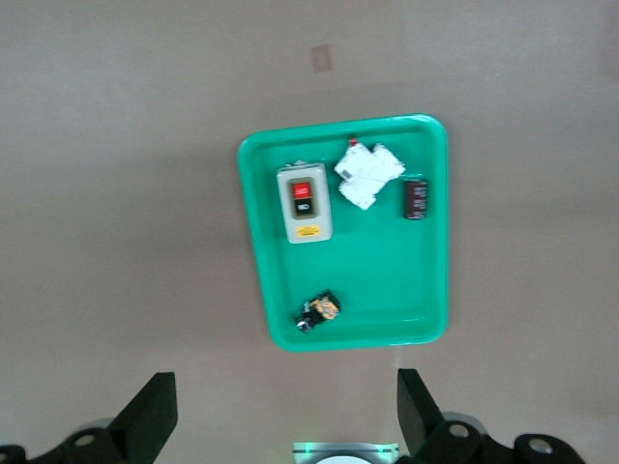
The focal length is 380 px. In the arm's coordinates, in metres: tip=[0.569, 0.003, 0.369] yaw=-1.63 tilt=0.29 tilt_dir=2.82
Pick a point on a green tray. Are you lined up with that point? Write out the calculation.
Green tray: pixel (381, 263)
Going straight down, the gripper lands at: (323, 191)
Gap right in the picture ≈ 0.081 m
Gap up in the picture ≈ -0.120 m
Picture right, in the arm's axes = (cos(yaw), sin(yaw)) = (cos(-1.63), sin(-1.63)) = (-0.059, -0.998)
Picture up, in the arm's axes = (-sin(yaw), cos(yaw)) = (0.998, -0.059)
Move = gap right × picture right + gap up × picture up = 0.081 × (-0.059, -0.998) + (-0.120) × (0.998, -0.059) = (-0.125, -0.074) m
Target = tip + move = (0.569, 0.003) + (-0.125, -0.074) = (0.444, -0.071) m
Distance to move = √((-0.125)² + (-0.074)²) = 0.145 m
Lined up (within 0.02 m)? 0.145 ≥ 0.02, so no
